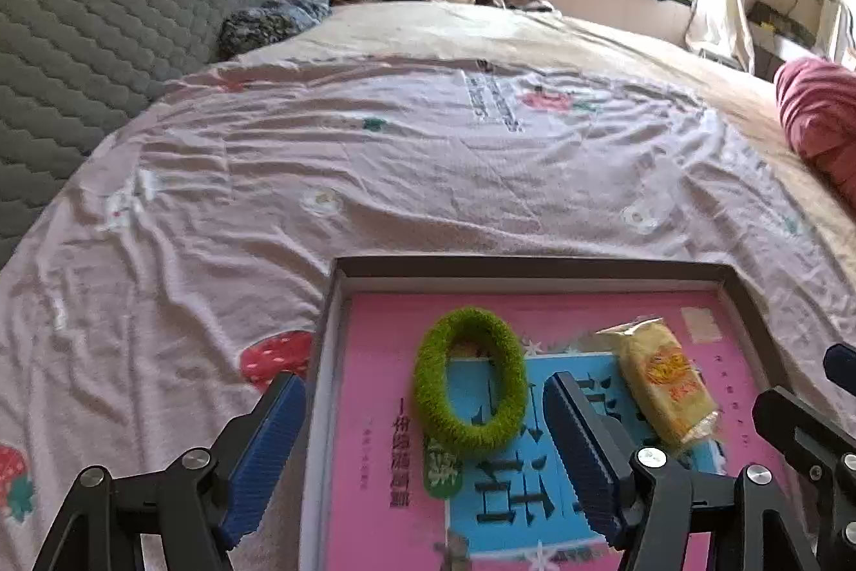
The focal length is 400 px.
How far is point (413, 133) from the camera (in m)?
0.40
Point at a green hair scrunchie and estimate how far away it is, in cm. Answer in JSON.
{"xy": [478, 326], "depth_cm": 22.7}
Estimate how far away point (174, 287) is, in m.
0.26
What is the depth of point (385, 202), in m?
0.32
